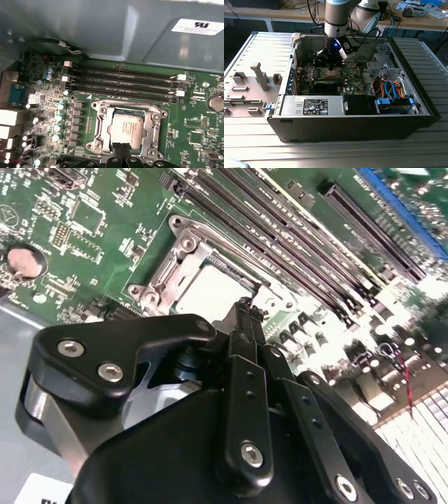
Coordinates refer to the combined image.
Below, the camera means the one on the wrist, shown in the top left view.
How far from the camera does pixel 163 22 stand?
0.10 metres

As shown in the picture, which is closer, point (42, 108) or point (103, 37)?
point (103, 37)

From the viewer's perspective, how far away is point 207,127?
0.20m

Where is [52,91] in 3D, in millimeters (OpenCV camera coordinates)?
(-84, 11, 208)

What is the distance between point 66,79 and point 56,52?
0.04 metres

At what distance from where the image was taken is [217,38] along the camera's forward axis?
11.1cm

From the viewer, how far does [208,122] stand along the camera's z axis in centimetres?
19.8

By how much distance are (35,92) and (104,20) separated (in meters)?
0.15

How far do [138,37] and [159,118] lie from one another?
0.378ft

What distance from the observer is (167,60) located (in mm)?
181

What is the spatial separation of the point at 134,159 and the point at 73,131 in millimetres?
115

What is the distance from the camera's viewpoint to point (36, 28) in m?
0.14

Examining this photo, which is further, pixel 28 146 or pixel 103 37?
pixel 28 146

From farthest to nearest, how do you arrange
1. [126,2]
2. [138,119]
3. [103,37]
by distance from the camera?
1. [138,119]
2. [103,37]
3. [126,2]

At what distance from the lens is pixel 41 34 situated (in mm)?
149

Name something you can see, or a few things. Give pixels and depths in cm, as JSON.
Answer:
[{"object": "cpu", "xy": [127, 126], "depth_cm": 19.3}]

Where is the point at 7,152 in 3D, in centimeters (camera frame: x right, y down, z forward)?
(-13.5, 8.8, 18.8)

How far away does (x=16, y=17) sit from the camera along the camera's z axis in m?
0.12
